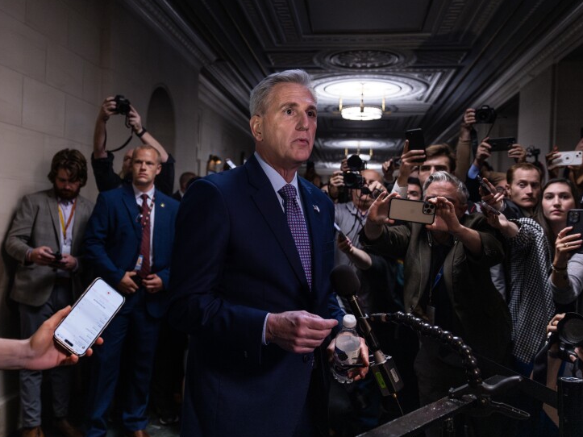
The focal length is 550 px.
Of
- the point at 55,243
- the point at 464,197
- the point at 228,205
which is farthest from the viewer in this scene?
the point at 55,243

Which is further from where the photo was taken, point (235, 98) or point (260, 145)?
point (235, 98)

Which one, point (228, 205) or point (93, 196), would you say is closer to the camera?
point (228, 205)

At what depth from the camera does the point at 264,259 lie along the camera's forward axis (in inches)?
58.6

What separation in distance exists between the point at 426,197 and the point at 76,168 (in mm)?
2185

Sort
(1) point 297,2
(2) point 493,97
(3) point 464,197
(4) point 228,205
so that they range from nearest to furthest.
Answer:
(4) point 228,205, (3) point 464,197, (1) point 297,2, (2) point 493,97

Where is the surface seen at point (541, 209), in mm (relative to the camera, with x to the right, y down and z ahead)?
(1358, -51, 3050)

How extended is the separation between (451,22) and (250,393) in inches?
225

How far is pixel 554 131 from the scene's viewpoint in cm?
671

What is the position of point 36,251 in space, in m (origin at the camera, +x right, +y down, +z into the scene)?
(-1.42, 0.19, 3.06)

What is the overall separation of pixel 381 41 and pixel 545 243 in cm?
490

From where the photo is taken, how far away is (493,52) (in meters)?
7.15

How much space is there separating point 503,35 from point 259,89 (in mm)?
5756

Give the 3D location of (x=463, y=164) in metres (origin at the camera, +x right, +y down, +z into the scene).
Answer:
(1.10, -0.35, 3.59)

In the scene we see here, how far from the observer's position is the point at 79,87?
4272 millimetres

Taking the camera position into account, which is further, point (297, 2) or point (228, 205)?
point (297, 2)

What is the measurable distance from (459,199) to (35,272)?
2.40m

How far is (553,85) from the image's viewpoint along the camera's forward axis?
263 inches

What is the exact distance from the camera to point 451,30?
21.1 ft

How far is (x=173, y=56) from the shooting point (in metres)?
6.30

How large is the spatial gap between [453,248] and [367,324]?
3.69 ft

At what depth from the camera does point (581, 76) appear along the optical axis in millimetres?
6606

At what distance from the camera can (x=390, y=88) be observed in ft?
30.8
